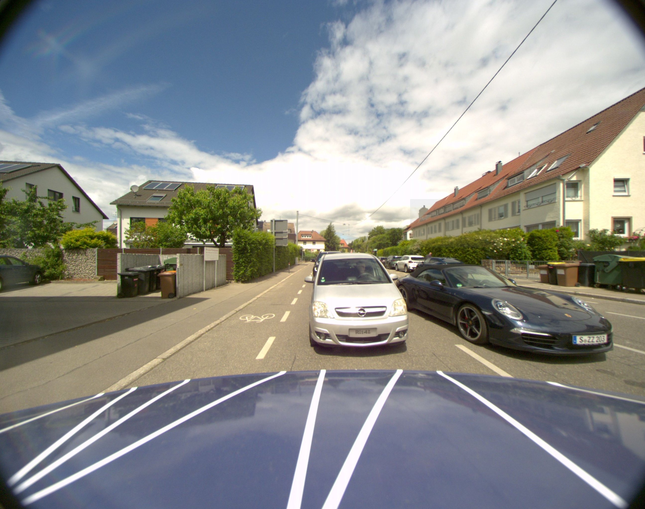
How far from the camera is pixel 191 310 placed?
7001mm

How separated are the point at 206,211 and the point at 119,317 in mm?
7898

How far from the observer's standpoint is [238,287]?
38.8ft

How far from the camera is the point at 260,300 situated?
8768 mm

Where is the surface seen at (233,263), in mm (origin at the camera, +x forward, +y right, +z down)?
(12543, -5016, 370)

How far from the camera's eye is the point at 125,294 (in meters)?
8.06

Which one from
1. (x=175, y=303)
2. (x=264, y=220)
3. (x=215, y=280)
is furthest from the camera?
(x=264, y=220)

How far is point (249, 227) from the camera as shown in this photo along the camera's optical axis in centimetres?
1450

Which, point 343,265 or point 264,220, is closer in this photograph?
point 343,265

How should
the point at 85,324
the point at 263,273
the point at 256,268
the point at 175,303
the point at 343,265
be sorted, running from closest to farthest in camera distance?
the point at 343,265, the point at 85,324, the point at 175,303, the point at 256,268, the point at 263,273

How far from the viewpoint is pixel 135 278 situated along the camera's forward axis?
8244 mm

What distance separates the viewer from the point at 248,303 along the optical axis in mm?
8174

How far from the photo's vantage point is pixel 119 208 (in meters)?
22.6

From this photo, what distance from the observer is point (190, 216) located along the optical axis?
480 inches

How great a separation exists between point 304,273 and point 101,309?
49.3 feet

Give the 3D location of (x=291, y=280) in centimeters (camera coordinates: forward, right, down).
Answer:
(1571, -225, 162)

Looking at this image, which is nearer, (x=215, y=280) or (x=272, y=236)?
(x=215, y=280)

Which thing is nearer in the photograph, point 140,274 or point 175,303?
point 175,303

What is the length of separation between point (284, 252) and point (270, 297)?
1440 cm

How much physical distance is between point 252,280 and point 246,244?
2.83 meters

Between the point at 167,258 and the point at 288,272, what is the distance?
10460 mm

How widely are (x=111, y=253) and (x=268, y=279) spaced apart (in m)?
8.77

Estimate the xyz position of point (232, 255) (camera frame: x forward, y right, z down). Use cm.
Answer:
(1247, -500, -11)
